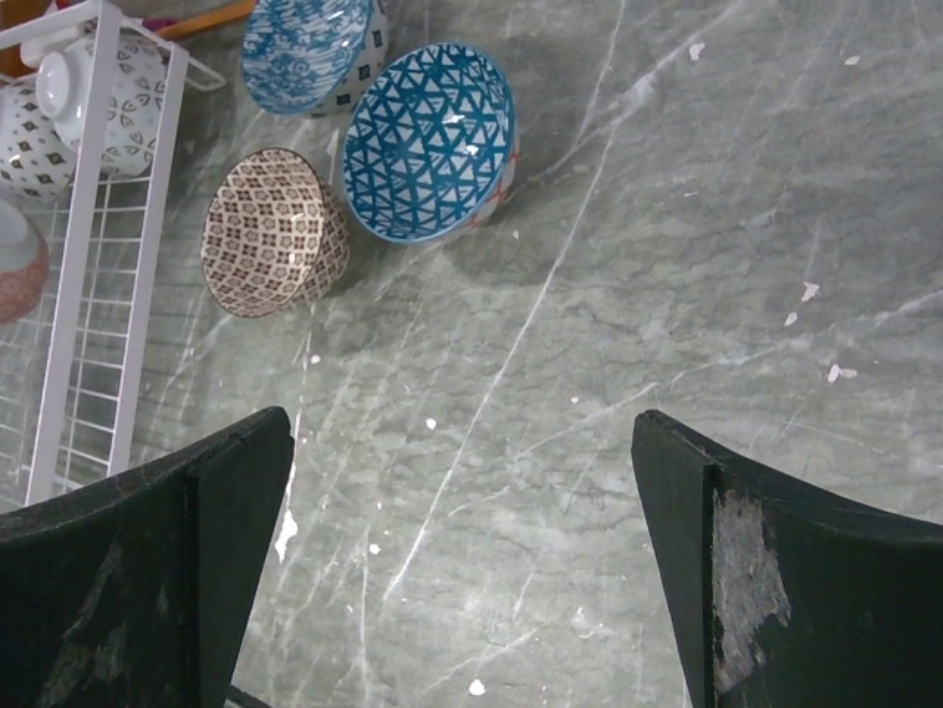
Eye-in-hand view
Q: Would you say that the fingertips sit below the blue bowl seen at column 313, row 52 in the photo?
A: Yes
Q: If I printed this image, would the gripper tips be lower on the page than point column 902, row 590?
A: No
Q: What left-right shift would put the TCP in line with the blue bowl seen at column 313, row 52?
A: Left by 12.6 cm
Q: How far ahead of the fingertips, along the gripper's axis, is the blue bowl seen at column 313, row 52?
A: Around 36.7 cm
